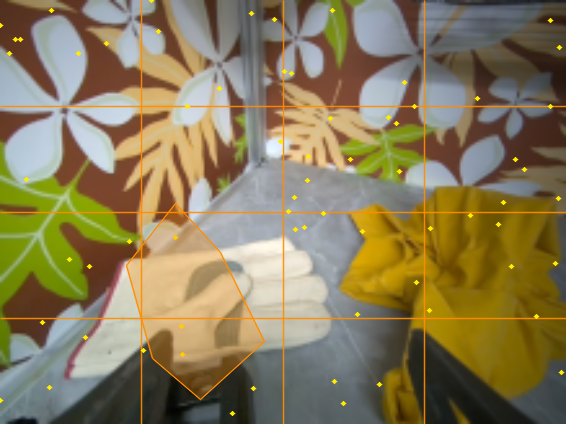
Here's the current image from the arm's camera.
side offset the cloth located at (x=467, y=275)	right: 172 millimeters
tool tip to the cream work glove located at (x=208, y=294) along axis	134 millimeters
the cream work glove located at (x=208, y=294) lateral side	left
